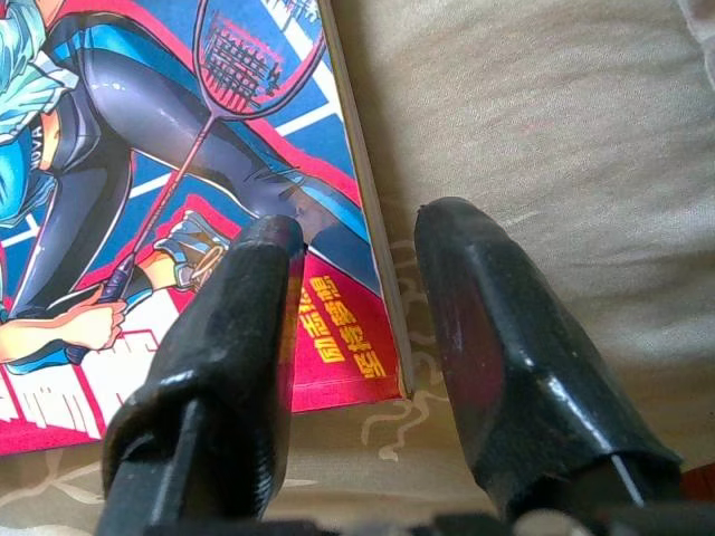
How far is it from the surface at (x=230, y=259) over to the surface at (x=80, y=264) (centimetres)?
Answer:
10.1
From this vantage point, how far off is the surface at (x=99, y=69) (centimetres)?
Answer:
13.9
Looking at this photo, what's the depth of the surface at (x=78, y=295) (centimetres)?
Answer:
14.8
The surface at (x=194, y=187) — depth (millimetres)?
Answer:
130
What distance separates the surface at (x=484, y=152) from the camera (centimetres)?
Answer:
11.3
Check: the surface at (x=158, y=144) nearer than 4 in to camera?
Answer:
no
